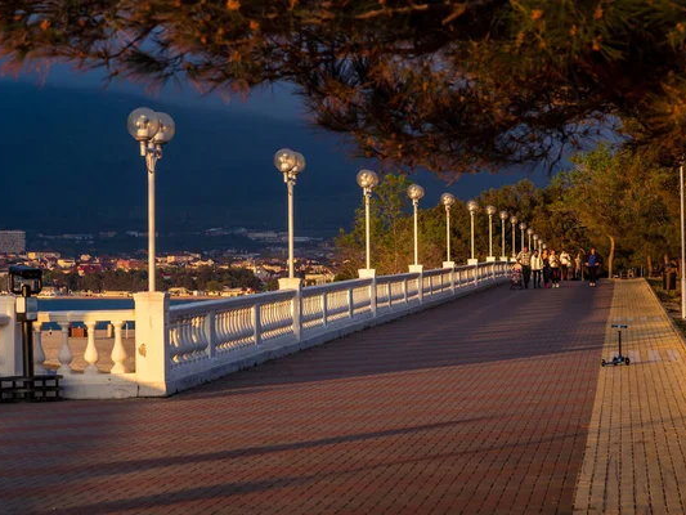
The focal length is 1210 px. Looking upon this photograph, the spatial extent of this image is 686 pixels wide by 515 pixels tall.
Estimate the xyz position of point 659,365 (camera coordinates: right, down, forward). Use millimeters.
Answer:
(5027, 1706, 19190)

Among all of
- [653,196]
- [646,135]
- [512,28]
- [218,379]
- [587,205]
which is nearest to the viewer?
[512,28]

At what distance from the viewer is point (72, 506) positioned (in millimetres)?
8840

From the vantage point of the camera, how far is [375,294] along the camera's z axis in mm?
30152

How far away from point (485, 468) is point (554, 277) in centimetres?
4574

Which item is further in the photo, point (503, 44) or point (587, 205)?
point (587, 205)

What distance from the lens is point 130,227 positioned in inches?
2271

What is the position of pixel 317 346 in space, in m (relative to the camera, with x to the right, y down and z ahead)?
(-0.50, 1.72, 23.32)

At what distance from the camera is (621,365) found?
743 inches

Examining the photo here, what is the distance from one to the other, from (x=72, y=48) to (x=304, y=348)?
53.9 feet

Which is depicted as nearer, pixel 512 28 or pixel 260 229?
pixel 512 28

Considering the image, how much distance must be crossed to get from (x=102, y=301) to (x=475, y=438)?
107ft

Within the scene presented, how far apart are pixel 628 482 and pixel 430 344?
14233mm

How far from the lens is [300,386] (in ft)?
54.6

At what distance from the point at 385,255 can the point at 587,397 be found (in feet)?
183

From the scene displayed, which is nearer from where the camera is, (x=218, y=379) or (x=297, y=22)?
(x=297, y=22)

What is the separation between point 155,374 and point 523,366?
641 cm

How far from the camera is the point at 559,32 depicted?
552 cm

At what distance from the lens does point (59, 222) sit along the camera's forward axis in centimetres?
5836

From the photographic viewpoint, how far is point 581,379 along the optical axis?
56.3 ft

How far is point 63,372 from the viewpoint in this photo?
50.4 feet

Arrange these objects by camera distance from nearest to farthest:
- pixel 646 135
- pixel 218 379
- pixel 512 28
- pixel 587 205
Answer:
1. pixel 512 28
2. pixel 646 135
3. pixel 218 379
4. pixel 587 205

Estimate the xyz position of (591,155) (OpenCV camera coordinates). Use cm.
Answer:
(1394, -574, 6786)
